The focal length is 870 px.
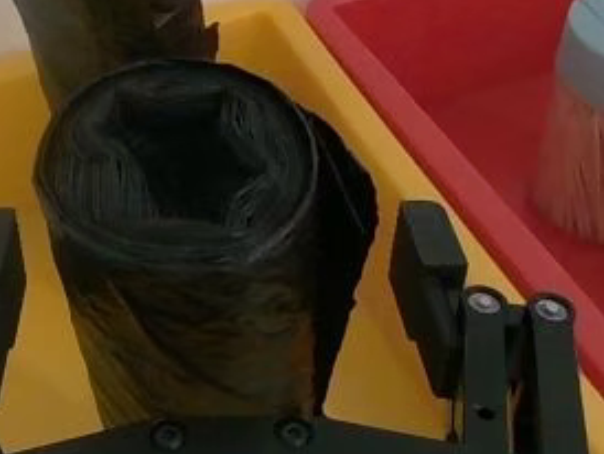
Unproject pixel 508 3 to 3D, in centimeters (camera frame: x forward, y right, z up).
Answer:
(37.0, 8.5, 9.4)

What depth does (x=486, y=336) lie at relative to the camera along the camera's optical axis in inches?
5.97

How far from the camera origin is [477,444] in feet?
0.444

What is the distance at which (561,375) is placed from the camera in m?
0.148

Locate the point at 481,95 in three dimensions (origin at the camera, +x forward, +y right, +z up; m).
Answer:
(0.397, 0.079, 0.059)

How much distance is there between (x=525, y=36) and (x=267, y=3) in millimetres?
123

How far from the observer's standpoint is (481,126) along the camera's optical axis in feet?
1.268

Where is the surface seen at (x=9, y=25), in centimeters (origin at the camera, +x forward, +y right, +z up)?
(30.0, -10.6, 7.3)

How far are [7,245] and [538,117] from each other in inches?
11.20

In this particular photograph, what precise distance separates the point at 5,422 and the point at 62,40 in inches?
5.59

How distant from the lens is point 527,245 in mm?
248

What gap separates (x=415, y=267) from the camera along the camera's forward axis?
0.163 m

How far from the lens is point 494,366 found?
0.485 ft

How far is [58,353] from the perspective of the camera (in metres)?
0.305

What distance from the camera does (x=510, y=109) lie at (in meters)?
0.393

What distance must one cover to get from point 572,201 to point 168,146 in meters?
0.228
